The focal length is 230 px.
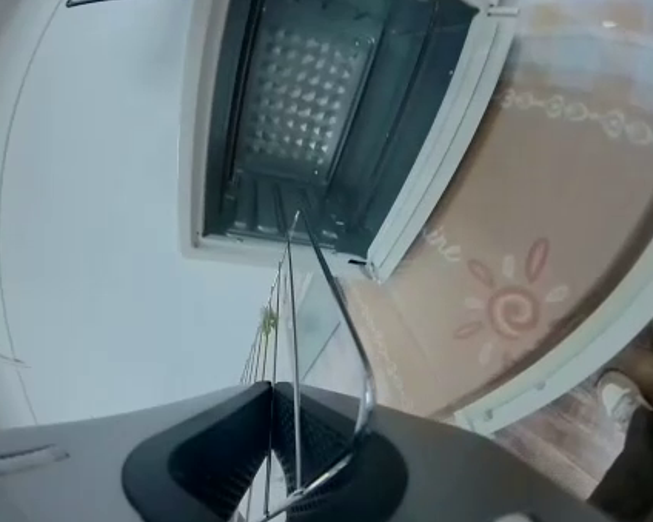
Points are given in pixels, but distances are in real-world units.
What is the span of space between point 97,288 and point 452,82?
1178 mm

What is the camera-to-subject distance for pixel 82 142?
1.812 ft

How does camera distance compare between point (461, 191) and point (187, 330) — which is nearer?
point (461, 191)

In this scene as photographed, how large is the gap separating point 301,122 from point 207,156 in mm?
268

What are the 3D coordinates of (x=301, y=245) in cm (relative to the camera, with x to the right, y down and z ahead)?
(-3.1, -1.9, 28.5)

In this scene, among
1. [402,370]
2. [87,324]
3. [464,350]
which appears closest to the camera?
[464,350]

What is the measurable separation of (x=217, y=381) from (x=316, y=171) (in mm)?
985

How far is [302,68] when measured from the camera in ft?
1.076

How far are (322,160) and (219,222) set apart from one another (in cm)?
25.9

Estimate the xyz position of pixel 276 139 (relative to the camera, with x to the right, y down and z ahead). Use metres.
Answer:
(-0.086, -0.227, 0.399)

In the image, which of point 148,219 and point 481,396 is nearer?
point 481,396

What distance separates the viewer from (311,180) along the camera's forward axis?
451 millimetres

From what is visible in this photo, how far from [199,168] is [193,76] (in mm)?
78

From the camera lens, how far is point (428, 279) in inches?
9.90

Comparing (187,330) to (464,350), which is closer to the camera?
(464,350)

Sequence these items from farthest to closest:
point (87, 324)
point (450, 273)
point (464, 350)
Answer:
point (87, 324) → point (450, 273) → point (464, 350)

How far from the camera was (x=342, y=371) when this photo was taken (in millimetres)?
383

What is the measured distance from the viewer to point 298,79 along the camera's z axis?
1.112 feet

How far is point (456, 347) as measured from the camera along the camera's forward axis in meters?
0.203

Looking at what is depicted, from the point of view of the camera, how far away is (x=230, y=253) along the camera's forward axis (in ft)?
0.805

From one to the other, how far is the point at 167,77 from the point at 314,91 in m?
0.777

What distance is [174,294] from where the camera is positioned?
0.788 meters

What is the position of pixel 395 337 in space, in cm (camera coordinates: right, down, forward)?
(8.8, 9.5, 28.5)
